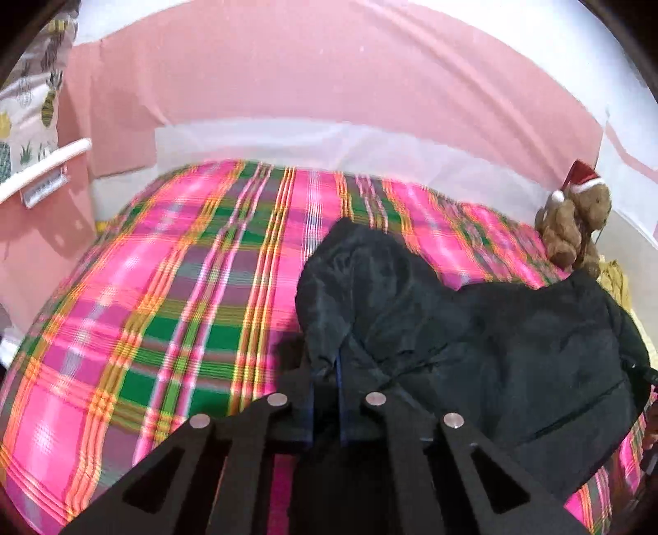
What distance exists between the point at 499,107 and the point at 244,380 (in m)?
0.940

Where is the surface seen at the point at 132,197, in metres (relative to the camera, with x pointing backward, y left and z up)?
(-0.675, 0.694, 0.305)

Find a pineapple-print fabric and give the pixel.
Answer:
[29, 98]

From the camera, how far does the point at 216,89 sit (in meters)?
0.511

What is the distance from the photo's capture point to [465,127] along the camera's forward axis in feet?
1.878

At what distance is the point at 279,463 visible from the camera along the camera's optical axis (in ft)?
0.522

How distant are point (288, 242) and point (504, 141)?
2.566 feet

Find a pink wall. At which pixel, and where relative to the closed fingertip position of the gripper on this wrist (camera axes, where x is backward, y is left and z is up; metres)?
[329,74], offset (-0.374, -0.011, 0.588)

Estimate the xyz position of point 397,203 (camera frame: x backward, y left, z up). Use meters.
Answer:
(-0.584, -0.177, 0.192)

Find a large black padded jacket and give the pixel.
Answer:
(472, 329)

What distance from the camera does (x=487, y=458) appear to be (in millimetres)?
46

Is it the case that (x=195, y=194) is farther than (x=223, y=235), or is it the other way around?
(x=195, y=194)

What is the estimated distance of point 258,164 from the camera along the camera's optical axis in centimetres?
63.4

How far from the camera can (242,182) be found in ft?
1.737

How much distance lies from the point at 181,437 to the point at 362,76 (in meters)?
0.761

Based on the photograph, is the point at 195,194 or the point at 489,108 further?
the point at 489,108

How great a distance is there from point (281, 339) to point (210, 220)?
274 mm

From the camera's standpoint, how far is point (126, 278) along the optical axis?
266mm

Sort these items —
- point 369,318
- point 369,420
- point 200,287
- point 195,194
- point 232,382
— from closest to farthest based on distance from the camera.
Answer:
point 369,420 → point 369,318 → point 232,382 → point 200,287 → point 195,194

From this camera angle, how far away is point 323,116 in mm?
587
